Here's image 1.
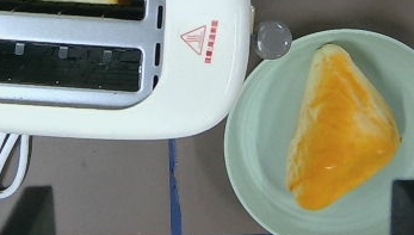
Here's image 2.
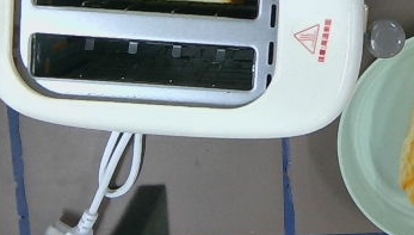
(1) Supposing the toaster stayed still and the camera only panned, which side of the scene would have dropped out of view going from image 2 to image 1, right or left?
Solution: left
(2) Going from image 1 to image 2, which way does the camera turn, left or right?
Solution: left
